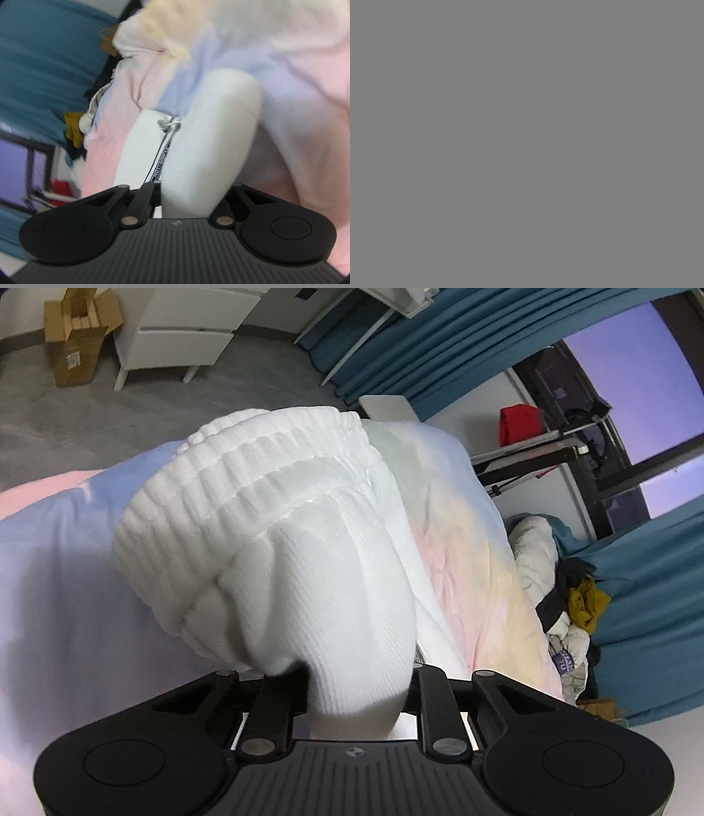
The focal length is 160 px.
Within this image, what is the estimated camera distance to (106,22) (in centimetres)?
115.7

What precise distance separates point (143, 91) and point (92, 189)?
0.314m

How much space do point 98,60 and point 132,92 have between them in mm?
1294

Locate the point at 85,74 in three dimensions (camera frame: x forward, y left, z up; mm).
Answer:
(1215, 841, 595)

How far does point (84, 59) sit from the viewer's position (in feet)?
3.835

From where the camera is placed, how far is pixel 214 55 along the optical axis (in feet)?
0.617

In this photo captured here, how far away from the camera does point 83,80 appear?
1228 millimetres

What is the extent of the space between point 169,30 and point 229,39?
13.1 centimetres

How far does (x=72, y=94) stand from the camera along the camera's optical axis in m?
1.201

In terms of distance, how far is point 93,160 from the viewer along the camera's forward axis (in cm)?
41.7

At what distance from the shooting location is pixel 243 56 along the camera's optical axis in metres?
0.157

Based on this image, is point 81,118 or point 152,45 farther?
point 81,118

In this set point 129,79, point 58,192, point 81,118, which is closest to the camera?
point 129,79

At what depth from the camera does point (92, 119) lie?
91.1 centimetres

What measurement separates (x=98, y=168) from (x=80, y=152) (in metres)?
0.835

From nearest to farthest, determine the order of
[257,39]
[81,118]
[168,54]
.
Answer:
[257,39], [168,54], [81,118]

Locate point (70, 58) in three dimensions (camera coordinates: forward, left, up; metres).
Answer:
(1.092, 0.976, 0.737)

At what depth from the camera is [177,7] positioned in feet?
0.645

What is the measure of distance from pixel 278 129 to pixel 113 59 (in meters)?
1.472

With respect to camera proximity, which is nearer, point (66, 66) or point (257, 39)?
point (257, 39)

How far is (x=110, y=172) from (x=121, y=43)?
1.284 feet

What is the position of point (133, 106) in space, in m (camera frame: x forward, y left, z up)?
(0.309, 0.089, 0.066)

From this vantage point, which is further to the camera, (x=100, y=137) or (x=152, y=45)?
(x=100, y=137)
